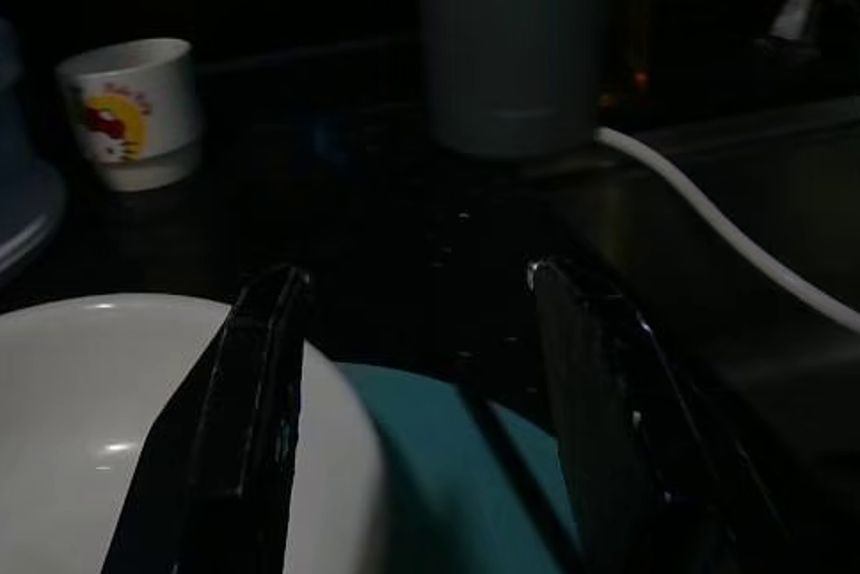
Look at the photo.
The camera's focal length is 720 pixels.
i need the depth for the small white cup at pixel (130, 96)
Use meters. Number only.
0.440

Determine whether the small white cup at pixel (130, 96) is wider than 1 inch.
yes

